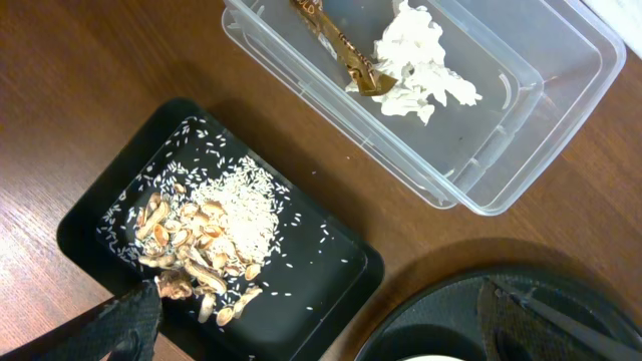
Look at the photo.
relative position of the brown-gold wrapper wrt fingertips in gripper coords
No need to be exact. 5 centimeters to the right, then 2 centimeters up, then 25 centimeters forward
Straight-line distance, gripper fingertips to the shallow black tray at 282,331? No need to be exact. 28 centimeters
